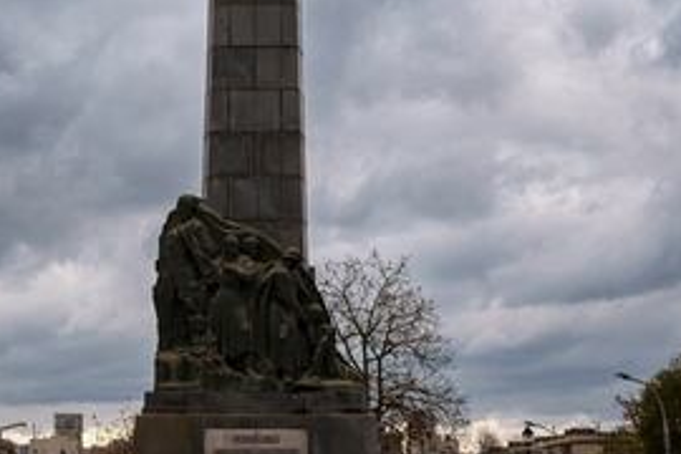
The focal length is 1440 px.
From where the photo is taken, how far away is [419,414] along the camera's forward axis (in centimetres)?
4233

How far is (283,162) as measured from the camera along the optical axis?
22.4m

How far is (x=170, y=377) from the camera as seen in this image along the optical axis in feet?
66.1

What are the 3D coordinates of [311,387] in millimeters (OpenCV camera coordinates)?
(-418, 2253, 20478)

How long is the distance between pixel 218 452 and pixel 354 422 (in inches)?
76.6

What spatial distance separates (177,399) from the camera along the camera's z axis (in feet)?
65.4

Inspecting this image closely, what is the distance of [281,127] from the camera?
2259cm

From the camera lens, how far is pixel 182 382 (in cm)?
2012

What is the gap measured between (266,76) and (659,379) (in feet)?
132

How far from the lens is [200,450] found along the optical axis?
19700 mm

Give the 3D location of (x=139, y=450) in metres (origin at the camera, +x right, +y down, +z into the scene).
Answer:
(-2.74, 3.04, 19.68)

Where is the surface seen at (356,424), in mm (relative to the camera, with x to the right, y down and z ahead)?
(216, 2738, 20197)

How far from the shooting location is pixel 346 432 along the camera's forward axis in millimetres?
20130

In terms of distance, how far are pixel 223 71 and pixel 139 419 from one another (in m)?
6.05

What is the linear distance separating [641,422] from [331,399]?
136 feet

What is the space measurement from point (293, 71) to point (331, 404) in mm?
5621

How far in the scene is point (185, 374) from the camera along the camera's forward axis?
20.2 m

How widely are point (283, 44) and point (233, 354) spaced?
5.41m
